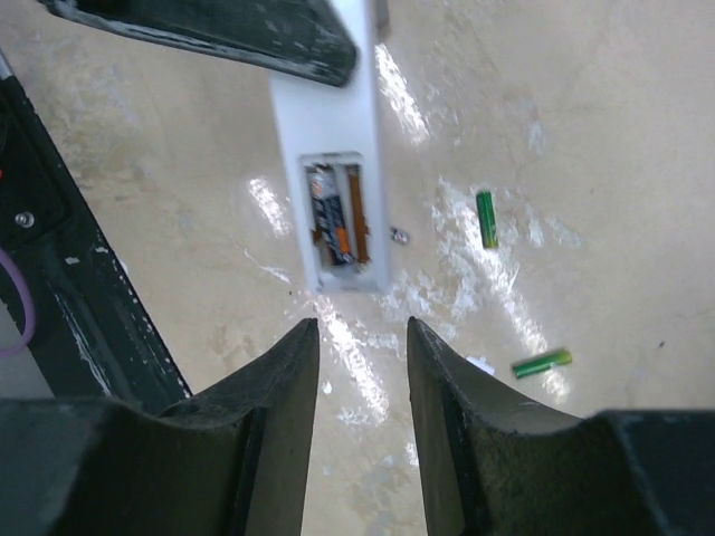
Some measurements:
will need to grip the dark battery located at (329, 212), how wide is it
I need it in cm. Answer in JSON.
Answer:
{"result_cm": 1.1}
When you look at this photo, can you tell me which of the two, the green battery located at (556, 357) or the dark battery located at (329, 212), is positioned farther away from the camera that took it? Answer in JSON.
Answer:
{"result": "green battery"}
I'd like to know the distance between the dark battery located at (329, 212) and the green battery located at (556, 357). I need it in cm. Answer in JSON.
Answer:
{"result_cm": 24.1}
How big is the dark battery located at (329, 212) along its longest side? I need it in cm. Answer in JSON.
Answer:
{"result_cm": 4.1}
